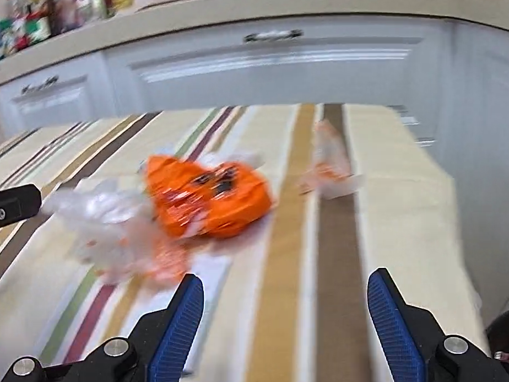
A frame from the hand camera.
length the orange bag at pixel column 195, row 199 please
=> 7.9 centimetres.
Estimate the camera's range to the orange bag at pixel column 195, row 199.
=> That's 21.0 centimetres.
